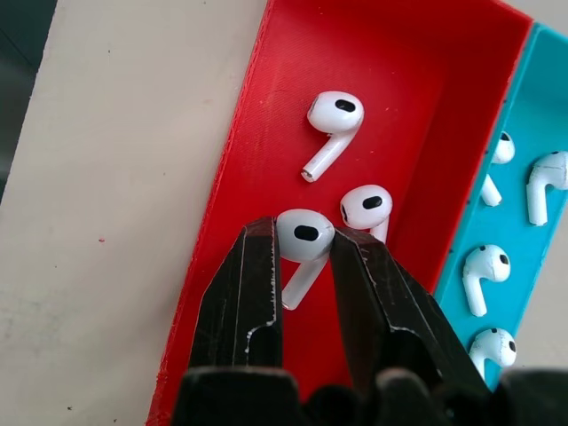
Judging by eye, the surface at (x=524, y=65) is 4.2 inches from the camera.
Seen from the camera, the red tray @ (x=265, y=106) lies at a depth of 4.7 inches.
Taking the earbud @ (x=303, y=236) as the reference, the surface at (x=146, y=209) is farther away by 1.0 inches.
Seen from the camera, of the surface at (x=447, y=27) and the surface at (x=400, y=193) the further one is the surface at (x=400, y=193).
Measured from the camera, the surface at (x=516, y=120) is 5.5 inches away.
Comparing how far the surface at (x=226, y=60) and the surface at (x=325, y=241) are from the camera, the nearer is the surface at (x=325, y=241).
